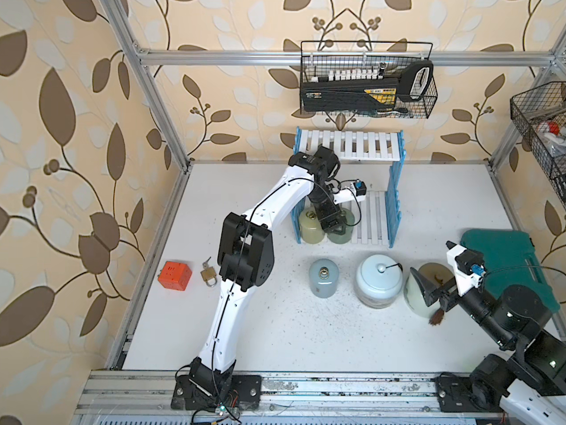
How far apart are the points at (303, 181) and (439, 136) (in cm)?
70.4
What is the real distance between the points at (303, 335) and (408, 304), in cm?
29.1
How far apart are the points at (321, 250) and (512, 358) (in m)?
0.57
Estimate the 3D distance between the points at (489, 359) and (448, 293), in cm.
22.2
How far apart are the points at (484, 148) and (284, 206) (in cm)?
92.2
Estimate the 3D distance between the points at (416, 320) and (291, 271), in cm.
36.8
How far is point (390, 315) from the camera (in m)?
0.87
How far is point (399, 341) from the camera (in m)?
0.84
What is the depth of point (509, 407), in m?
0.62
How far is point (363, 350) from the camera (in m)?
0.82
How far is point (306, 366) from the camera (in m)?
0.80
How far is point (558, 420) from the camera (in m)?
0.58
